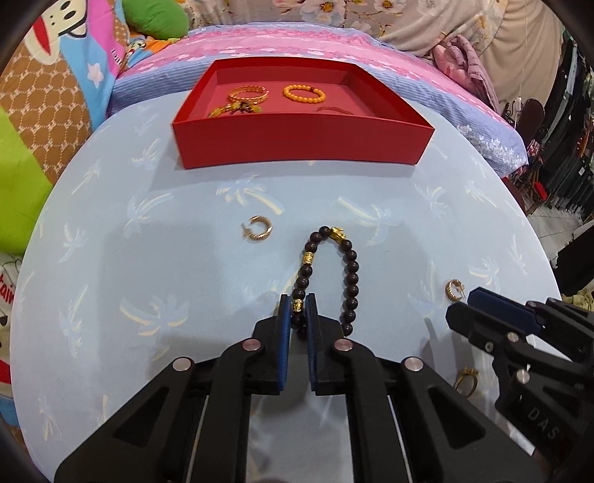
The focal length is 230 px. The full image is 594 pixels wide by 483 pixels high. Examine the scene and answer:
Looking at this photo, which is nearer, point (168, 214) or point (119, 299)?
point (119, 299)

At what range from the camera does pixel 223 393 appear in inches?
2.13

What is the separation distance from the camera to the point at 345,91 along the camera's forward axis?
0.32 meters

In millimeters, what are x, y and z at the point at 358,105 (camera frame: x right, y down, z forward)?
(92, -204, 292)

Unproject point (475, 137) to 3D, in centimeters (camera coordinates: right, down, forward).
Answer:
(47.6, -27.6, 42.4)

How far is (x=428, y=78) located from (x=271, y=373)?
0.81 metres

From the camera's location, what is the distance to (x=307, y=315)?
10.1cm

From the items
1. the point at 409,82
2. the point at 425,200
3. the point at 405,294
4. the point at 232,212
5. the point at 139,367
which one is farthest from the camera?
the point at 409,82

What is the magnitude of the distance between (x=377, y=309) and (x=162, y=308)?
0.13 metres

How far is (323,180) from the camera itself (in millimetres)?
187

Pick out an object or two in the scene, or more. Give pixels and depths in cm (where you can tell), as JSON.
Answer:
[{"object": "red tray", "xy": [302, 143], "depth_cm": 18.1}, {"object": "worktop", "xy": [148, 279], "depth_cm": 12.7}, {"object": "dark bead bracelet", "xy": [336, 276]}]

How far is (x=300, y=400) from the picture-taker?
100 millimetres

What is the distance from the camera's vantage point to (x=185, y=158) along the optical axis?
0.17 meters

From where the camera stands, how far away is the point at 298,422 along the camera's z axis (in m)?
0.09

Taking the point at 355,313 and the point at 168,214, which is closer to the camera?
the point at 355,313

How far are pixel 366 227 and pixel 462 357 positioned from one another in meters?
0.12

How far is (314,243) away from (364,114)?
0.766ft

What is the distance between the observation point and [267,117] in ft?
0.51
